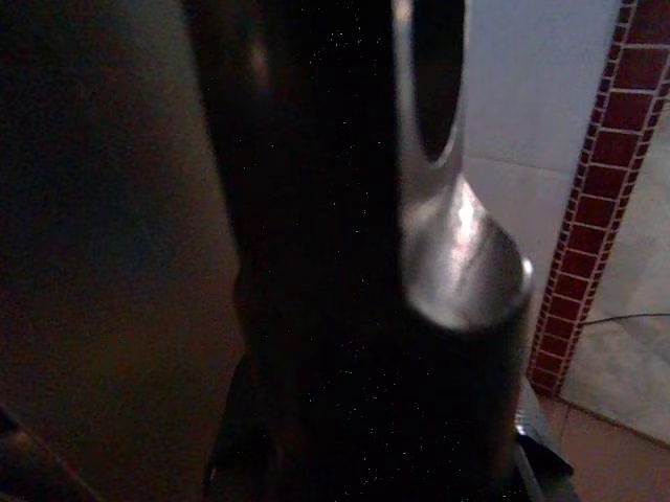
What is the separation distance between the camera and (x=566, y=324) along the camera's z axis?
0.754m

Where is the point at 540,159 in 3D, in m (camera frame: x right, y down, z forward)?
(0.292, -0.130, 0.609)

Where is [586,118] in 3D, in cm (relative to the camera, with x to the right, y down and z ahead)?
(31.7, -16.7, 53.9)

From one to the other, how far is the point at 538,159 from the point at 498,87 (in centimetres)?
11.8

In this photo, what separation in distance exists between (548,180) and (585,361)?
0.523 metres

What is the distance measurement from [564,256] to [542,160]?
169 mm

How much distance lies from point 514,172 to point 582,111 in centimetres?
12.9

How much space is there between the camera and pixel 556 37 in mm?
509

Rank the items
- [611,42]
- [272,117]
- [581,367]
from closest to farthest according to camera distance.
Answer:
[272,117] → [611,42] → [581,367]

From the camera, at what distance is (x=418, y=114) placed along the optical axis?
0.052 metres

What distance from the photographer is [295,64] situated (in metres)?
0.048

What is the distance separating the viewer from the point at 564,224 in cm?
64.5

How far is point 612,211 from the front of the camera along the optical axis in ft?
1.928

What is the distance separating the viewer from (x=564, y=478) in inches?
2.54

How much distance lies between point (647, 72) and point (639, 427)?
0.673 m

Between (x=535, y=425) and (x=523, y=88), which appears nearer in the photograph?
(x=535, y=425)

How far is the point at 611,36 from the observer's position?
476mm

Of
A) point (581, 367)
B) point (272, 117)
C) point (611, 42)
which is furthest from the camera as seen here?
point (581, 367)

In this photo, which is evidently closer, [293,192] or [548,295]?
[293,192]

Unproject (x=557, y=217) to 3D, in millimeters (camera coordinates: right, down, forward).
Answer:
(334, -50, 644)

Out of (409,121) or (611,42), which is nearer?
(409,121)

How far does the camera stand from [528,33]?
525 mm

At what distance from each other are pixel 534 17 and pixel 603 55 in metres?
0.092
